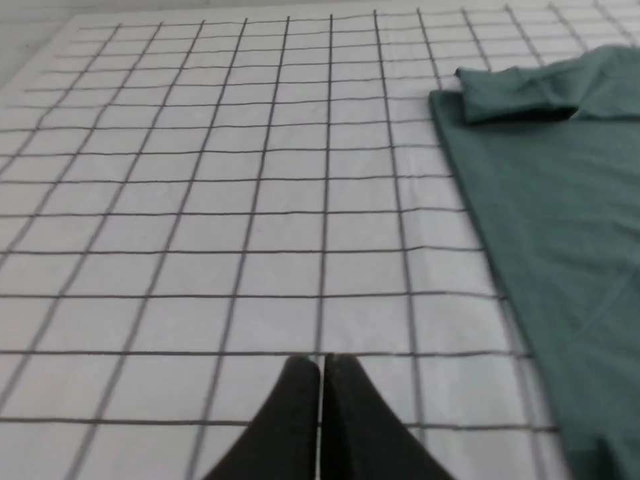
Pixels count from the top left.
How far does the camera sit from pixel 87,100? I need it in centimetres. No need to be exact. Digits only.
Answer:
53
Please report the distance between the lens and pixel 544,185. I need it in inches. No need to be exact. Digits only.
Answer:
16
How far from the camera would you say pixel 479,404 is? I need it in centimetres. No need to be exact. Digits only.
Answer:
27
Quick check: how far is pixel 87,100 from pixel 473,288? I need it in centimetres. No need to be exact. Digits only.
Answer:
38
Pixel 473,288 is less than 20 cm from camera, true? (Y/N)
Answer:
N
